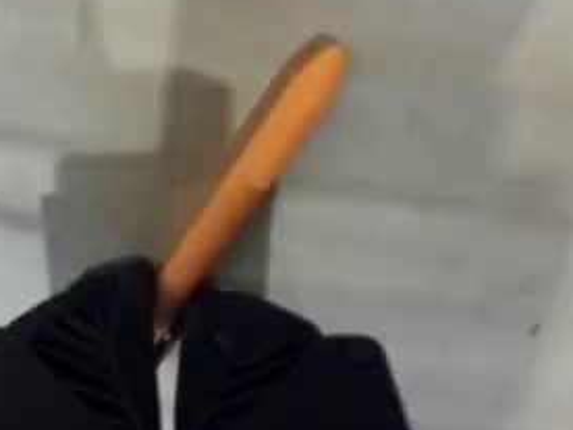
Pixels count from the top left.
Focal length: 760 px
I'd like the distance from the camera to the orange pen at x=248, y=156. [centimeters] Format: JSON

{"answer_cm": 19.3}

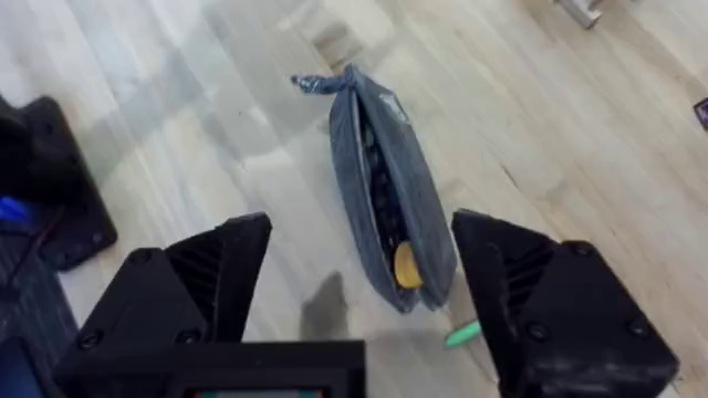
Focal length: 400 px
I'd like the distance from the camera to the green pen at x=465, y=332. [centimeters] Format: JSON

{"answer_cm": 37.1}

